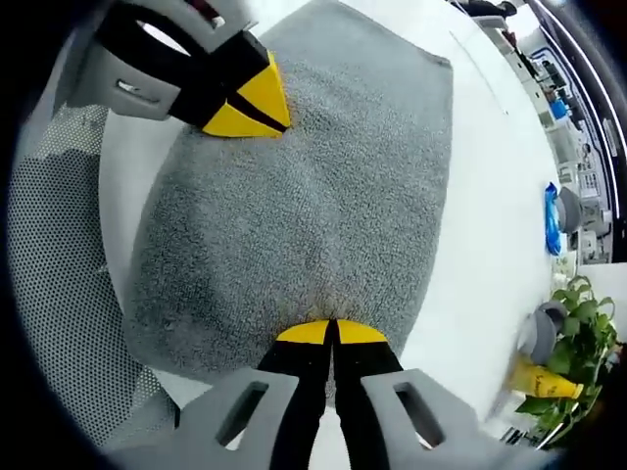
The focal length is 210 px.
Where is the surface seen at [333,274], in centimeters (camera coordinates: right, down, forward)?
(0.5, 2.6, 11.4)

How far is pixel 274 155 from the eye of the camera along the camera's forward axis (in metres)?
0.113

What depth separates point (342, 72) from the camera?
125 millimetres

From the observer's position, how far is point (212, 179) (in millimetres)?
103

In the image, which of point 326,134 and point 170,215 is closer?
point 170,215

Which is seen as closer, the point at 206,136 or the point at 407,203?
the point at 206,136

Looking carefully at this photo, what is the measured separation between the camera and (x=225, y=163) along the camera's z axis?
10.6 cm

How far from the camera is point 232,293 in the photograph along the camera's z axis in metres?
0.100

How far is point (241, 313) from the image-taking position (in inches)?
3.91

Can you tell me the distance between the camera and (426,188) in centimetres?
13.6

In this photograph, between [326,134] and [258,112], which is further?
[326,134]

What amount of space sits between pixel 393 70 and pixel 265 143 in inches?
5.29

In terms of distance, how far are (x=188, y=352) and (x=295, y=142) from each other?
14.6 centimetres

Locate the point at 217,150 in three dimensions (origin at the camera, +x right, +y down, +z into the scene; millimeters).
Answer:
(-63, -46, 105)

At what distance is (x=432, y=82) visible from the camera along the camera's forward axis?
152 millimetres

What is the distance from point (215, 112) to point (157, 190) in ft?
0.206
